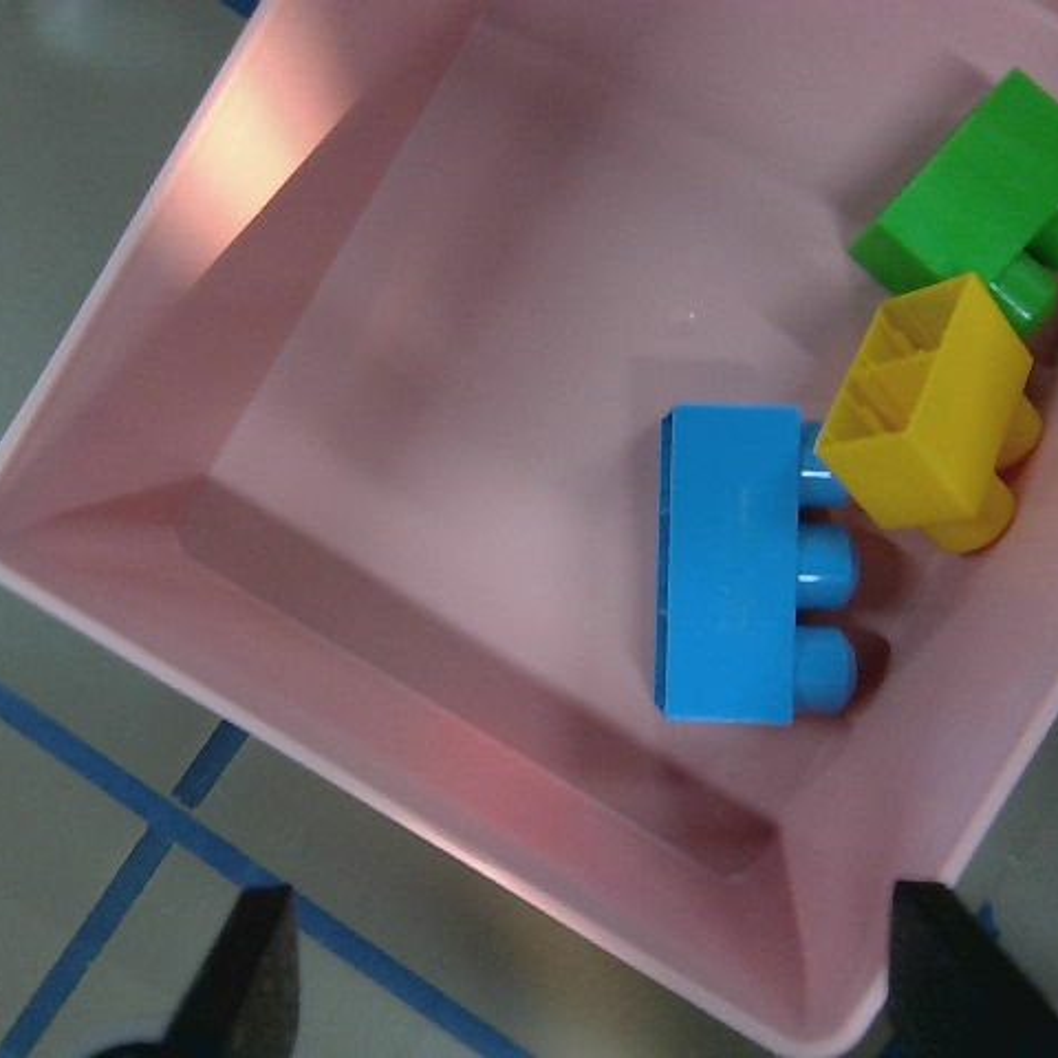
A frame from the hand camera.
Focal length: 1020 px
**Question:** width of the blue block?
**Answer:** Approx. 6.1 cm

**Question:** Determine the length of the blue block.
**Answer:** Approx. 9.8 cm

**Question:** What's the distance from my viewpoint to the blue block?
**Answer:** Approx. 31.8 cm

